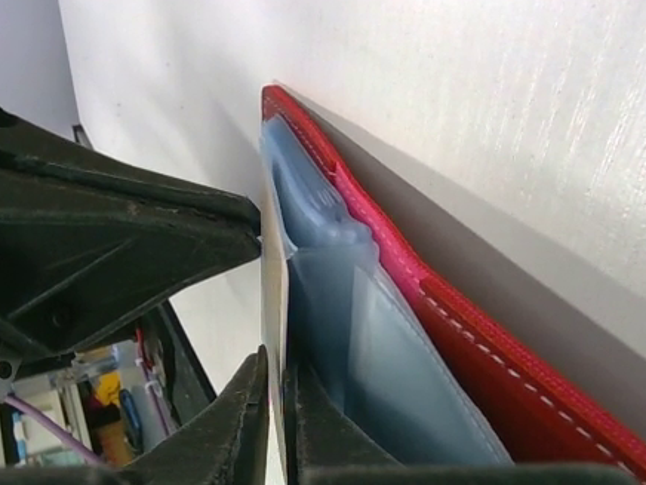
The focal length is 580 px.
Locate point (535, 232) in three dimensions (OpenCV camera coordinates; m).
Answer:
(0.035, -0.002, 0.097)

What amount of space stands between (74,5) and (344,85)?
1.457 ft

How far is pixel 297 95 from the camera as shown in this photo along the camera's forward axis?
0.16m

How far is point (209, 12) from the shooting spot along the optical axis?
0.21 meters

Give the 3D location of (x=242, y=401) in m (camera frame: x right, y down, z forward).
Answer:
(-0.015, 0.030, 0.108)

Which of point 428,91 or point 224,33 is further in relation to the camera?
point 224,33

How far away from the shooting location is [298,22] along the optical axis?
0.15 metres

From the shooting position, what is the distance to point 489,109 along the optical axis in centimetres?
10.1

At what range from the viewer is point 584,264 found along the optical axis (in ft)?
0.29

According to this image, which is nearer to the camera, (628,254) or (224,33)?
(628,254)

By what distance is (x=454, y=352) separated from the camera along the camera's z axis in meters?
0.10

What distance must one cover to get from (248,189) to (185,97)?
72mm

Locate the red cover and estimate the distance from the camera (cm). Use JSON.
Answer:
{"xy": [497, 367], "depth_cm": 9.3}

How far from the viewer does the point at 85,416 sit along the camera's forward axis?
249.4cm

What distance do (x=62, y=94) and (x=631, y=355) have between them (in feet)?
2.34

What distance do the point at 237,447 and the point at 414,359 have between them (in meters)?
0.04

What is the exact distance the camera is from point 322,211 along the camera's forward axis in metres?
0.13

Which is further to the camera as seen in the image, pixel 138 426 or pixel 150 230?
pixel 138 426
